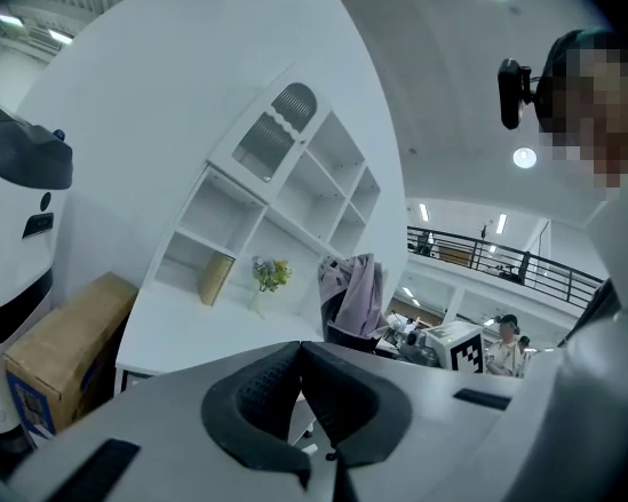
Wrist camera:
Out of the spot at pixel (281, 245) and the umbrella at (355, 296), the one further from the camera is the spot at pixel (281, 245).
Measured point to point, the umbrella at (355, 296) and the spot at pixel (238, 134) are 70cm apart.
The distance from the camera to the spot at pixel (452, 191) comes out to 426cm.
From where the picture was taken, the spot at pixel (247, 214) is about 80cm away.
